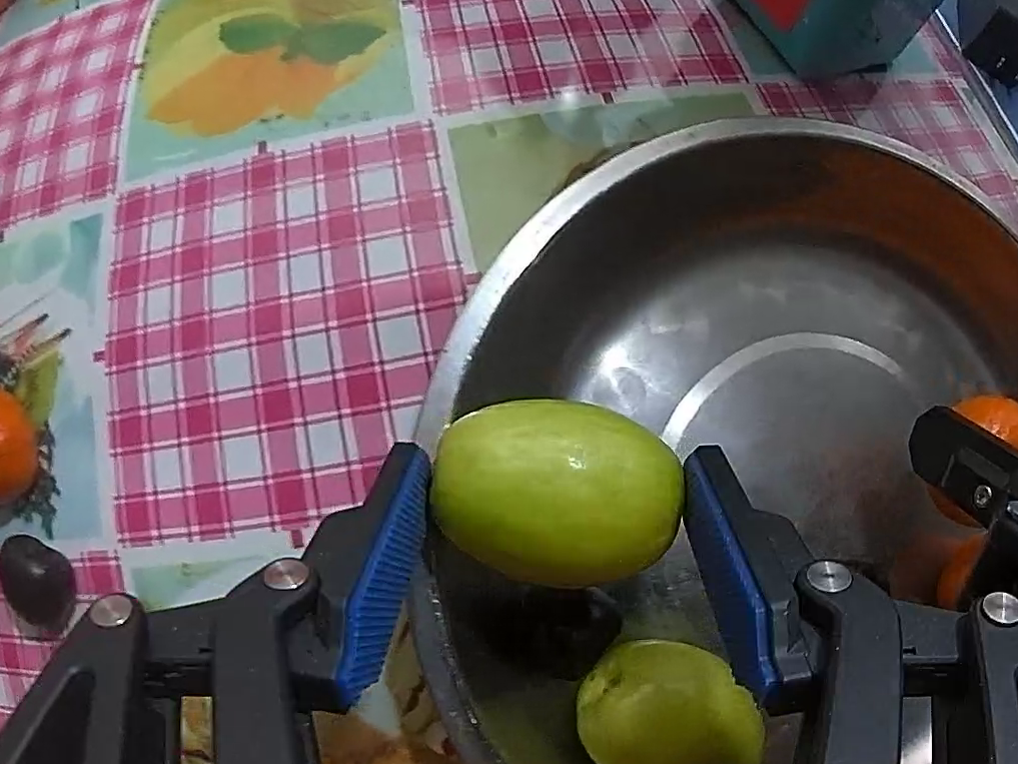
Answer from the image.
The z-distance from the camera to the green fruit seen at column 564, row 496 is 10.2 centimetres.
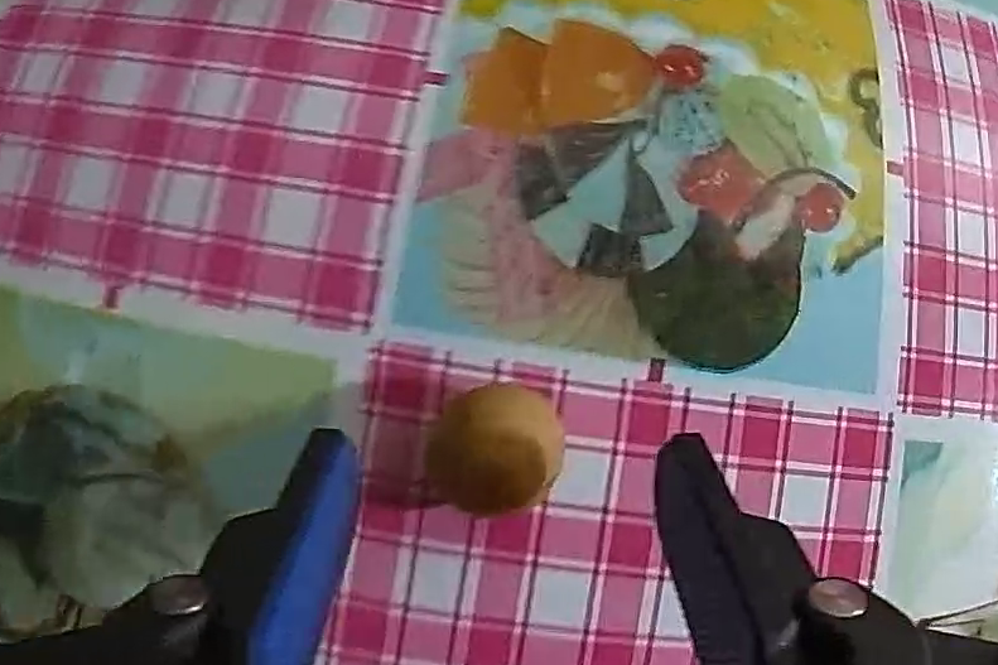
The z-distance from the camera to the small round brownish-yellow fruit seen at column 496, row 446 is 13.8 centimetres.
